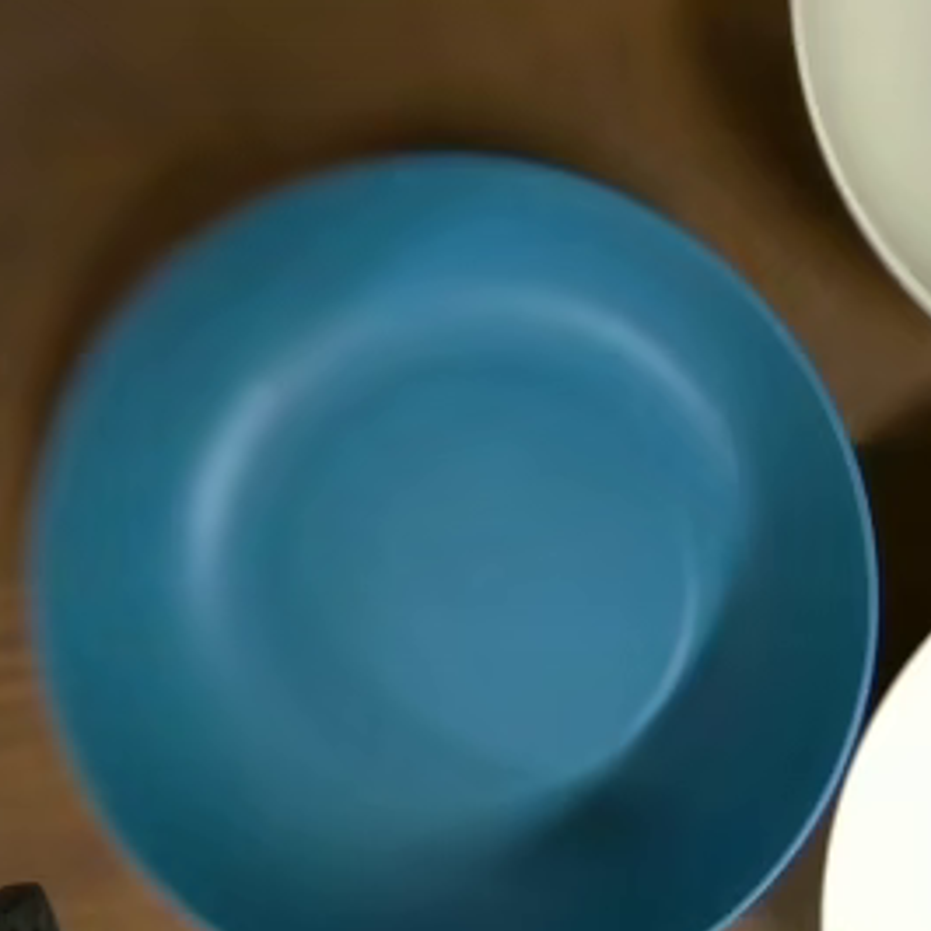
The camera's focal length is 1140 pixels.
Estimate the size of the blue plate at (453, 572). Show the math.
True size: about 20.8 cm
Edge pixels: (149, 280), (760, 892)
Size in the image = sqrt((760 - 149)^2 + (892 - 280)^2) = 865 px
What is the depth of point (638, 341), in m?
0.296
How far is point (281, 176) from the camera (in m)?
0.315
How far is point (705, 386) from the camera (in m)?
0.294
